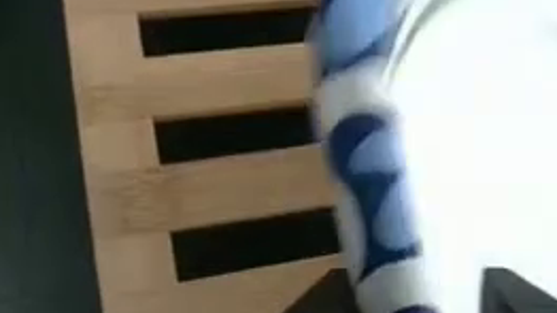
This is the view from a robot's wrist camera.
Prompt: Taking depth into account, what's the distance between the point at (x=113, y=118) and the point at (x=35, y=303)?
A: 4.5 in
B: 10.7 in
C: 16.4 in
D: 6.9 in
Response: D: 6.9 in

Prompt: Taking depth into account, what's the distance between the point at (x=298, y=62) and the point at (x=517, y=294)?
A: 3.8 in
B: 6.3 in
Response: A: 3.8 in

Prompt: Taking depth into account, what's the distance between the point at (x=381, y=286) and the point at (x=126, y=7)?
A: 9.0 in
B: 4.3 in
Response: B: 4.3 in

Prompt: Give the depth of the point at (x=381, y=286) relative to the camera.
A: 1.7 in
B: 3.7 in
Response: B: 3.7 in

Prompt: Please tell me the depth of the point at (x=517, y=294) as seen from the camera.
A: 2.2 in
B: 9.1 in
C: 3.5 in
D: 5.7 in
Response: C: 3.5 in

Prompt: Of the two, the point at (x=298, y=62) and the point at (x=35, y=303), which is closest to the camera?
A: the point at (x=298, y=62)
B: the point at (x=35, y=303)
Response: A: the point at (x=298, y=62)

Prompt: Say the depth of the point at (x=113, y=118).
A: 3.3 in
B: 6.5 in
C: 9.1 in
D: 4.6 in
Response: B: 6.5 in

